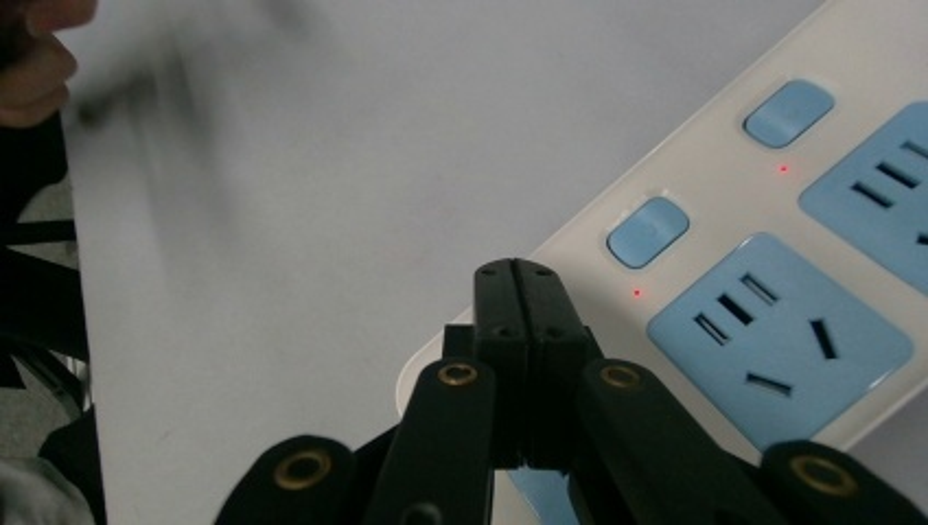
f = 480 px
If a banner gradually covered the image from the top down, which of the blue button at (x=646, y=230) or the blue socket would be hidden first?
the blue button

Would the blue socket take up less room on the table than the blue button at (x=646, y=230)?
no

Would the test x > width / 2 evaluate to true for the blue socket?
yes

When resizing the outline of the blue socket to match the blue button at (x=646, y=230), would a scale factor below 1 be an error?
no

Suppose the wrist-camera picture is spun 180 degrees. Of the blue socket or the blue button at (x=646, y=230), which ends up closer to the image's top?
the blue socket

